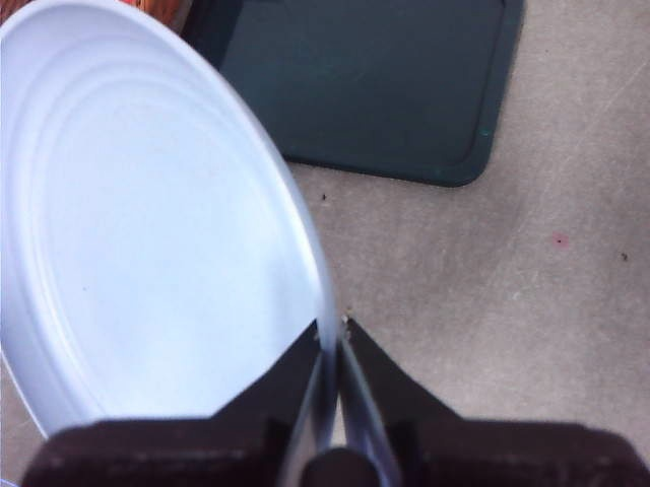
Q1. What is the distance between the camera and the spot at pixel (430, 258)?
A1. 306mm

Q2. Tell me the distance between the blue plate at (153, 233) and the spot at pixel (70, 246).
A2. 51mm

